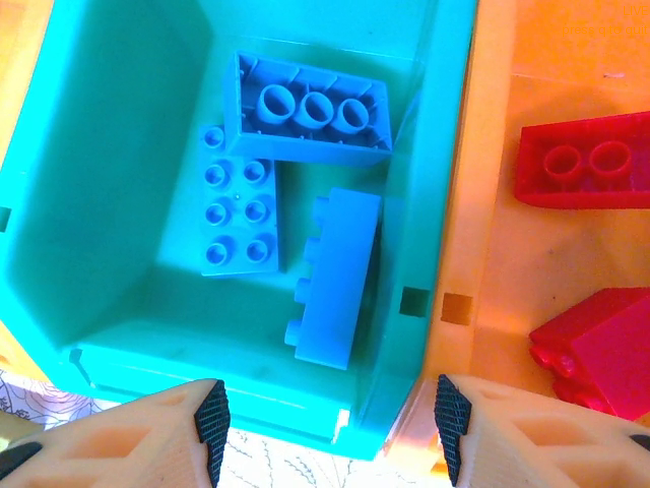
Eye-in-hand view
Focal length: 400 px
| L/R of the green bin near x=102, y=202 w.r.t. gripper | left |
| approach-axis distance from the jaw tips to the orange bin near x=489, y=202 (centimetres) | 2 |
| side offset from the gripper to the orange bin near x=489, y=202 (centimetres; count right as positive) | +4 |
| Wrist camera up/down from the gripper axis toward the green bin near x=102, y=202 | up |
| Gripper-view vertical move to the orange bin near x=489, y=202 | up |
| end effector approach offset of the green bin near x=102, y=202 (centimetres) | 6 |
